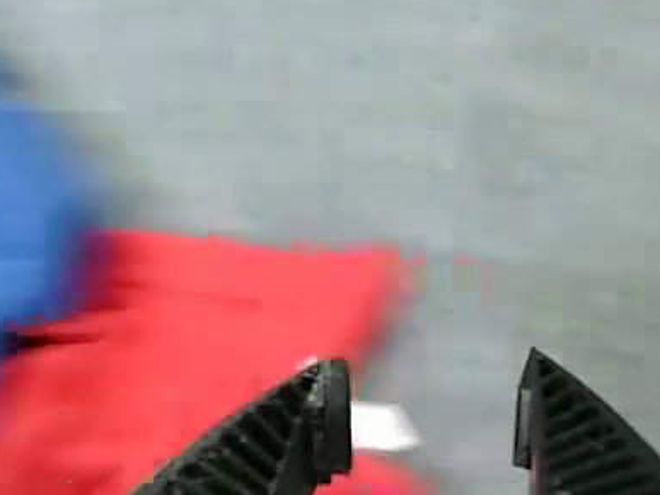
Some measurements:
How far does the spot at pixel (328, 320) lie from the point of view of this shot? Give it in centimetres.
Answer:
Roughly 23.4 cm
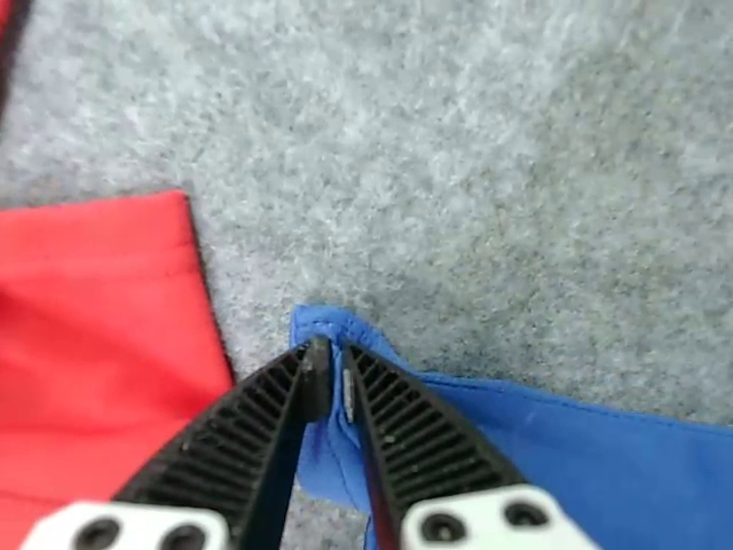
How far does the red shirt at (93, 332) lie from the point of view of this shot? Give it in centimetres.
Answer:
Roughly 12.4 cm
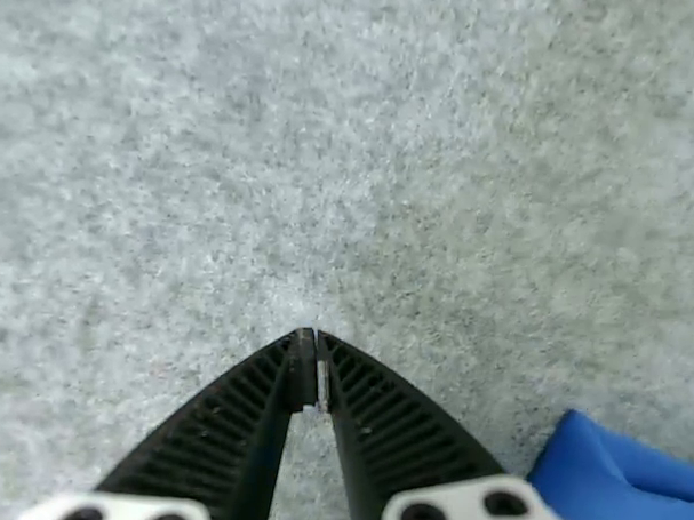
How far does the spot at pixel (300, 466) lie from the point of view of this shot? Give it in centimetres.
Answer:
Roughly 15.1 cm
